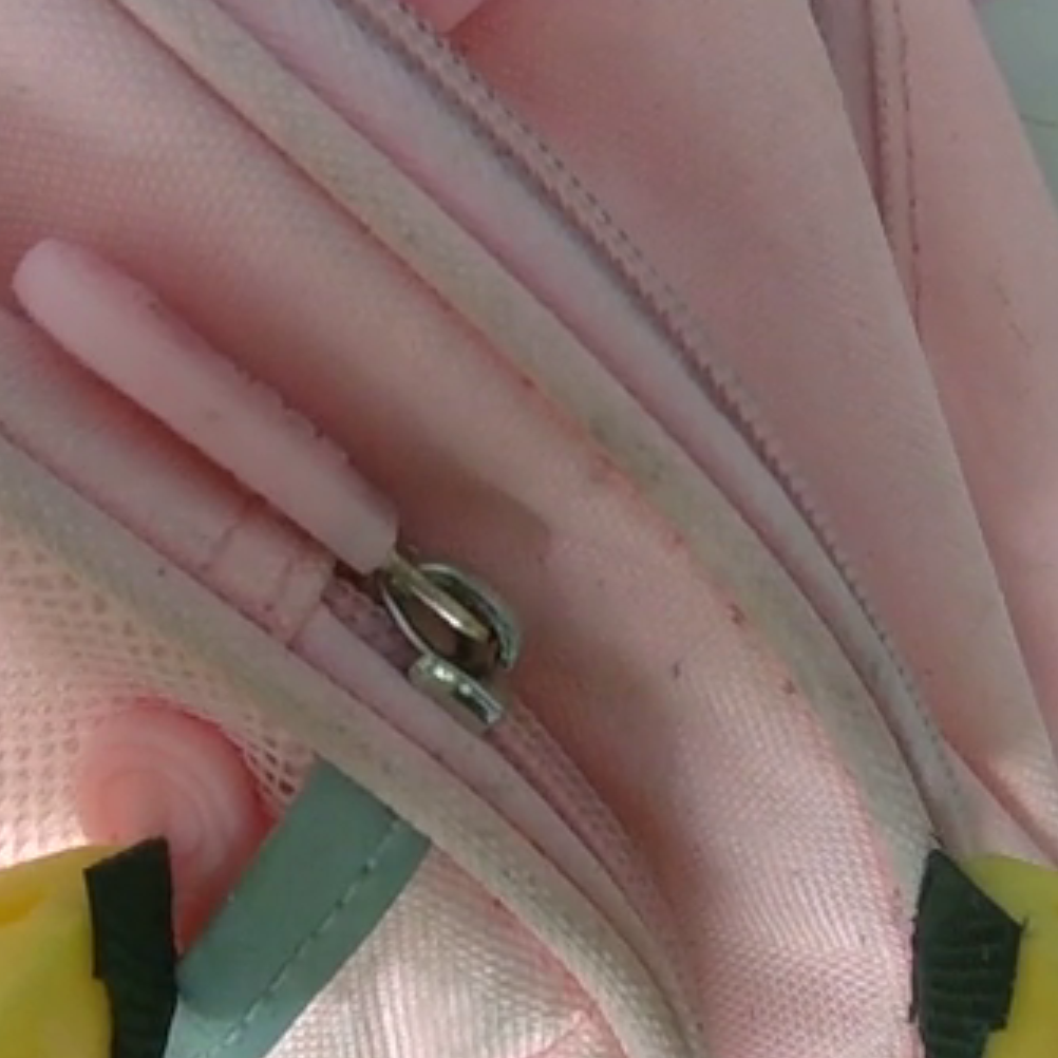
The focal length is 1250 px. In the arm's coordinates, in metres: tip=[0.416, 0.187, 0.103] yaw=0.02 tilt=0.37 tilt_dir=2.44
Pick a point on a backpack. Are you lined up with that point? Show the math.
Backpack: pixel (302, 289)
Where the gripper would land: (549, 911)
Error right in the picture ≈ -0.019 m
Error up in the picture ≈ 0.046 m
Picture right, in the arm's axes = (cos(yaw), sin(yaw)) = (cos(0.02), sin(0.02)) = (1.000, 0.020)
Picture up, in the arm's axes = (-sin(yaw), cos(yaw)) = (-0.020, 1.000)
Move = error right × picture right + error up × picture up = -0.019 × (1.000, 0.020) + 0.046 × (-0.020, 1.000) = (-0.020, 0.046) m
New position = tip + move = (0.416, 0.187) + (-0.020, 0.046) = (0.396, 0.233) m
Length of the move = √((-0.020)² + 0.046²) = 0.050 m
Lined up (within 0.02 m)? 0.050 ≥ 0.02, so no
